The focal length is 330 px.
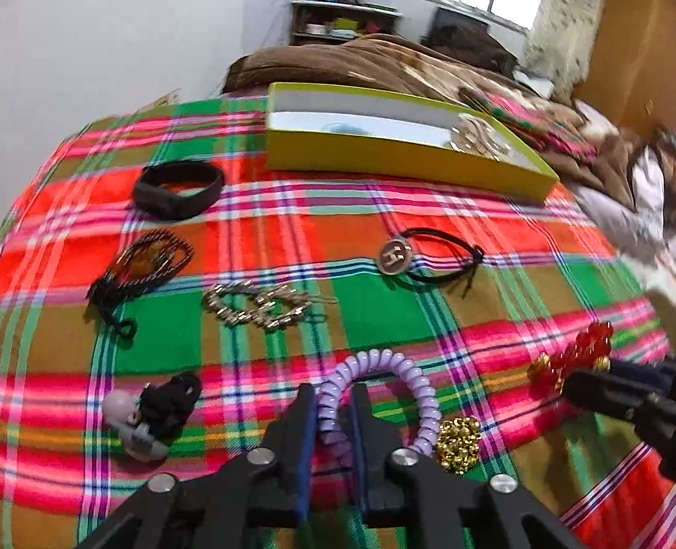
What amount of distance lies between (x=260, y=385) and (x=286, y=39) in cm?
240.3

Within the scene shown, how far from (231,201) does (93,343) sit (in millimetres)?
122

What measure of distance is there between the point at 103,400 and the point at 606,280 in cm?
35.8

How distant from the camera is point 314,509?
9.2cm

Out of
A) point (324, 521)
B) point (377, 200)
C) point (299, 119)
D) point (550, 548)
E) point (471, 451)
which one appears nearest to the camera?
point (550, 548)

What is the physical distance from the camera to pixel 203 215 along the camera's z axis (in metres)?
0.19

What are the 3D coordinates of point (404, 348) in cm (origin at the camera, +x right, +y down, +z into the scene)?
(3.1, 3.4, 14.5)

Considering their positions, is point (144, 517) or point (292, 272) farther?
point (292, 272)

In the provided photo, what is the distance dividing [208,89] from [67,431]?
1.53 metres

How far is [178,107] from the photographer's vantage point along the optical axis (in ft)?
1.04

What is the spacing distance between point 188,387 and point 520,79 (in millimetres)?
2722

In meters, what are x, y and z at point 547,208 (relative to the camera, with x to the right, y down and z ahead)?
(0.213, -0.074, 0.278)

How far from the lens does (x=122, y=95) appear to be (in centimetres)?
74.7

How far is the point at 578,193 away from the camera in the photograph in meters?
0.48

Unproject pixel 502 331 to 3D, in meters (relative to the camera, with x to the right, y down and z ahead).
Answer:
(0.090, 0.029, 0.160)

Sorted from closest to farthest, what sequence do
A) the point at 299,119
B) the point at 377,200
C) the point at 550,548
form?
1. the point at 550,548
2. the point at 377,200
3. the point at 299,119

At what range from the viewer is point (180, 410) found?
0.334 feet

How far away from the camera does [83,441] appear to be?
0.291 feet

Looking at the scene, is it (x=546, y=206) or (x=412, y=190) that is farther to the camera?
(x=546, y=206)

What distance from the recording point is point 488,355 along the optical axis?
148 mm

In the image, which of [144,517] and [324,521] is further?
[324,521]

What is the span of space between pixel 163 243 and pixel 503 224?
0.786 feet

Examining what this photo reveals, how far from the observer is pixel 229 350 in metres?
0.13
